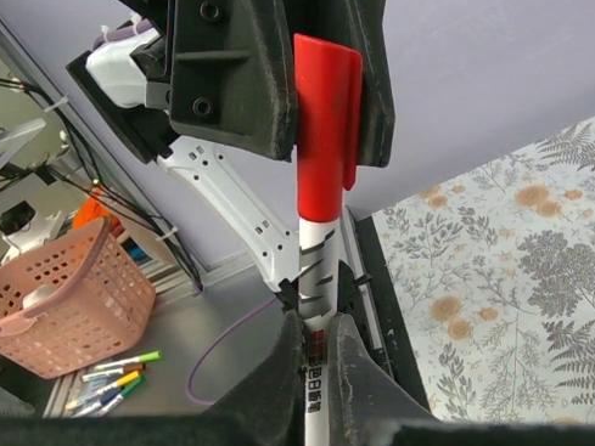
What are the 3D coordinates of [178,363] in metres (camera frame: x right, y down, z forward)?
(-0.183, 0.219, 0.811)

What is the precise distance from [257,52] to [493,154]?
83.3 cm

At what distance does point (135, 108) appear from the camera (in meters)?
0.546

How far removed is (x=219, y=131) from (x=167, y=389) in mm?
704

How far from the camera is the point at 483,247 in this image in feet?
2.284

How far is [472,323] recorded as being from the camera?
2.000 feet

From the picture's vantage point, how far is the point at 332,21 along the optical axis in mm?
156

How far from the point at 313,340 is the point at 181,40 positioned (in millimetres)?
109

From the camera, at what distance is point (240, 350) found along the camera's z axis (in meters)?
0.769

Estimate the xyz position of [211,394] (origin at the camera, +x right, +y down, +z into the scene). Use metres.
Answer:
(-0.120, 0.240, 0.728)

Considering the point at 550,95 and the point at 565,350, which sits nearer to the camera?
the point at 565,350

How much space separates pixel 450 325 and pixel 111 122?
441 mm

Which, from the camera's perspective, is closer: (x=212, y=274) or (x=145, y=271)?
(x=212, y=274)

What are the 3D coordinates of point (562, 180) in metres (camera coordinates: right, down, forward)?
(0.372, -0.060, 0.720)

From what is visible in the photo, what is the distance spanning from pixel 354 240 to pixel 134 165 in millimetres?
369

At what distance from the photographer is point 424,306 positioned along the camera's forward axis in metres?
0.665

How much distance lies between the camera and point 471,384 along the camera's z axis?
1.805 ft

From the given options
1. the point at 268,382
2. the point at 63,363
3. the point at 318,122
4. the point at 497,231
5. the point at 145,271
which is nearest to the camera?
the point at 268,382

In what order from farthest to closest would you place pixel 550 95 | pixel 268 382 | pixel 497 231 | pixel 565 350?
pixel 550 95 > pixel 497 231 > pixel 565 350 > pixel 268 382

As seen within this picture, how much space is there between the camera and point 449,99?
0.822m

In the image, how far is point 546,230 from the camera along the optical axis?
0.665m

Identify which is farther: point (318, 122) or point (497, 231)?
point (497, 231)

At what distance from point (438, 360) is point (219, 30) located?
51.1 centimetres
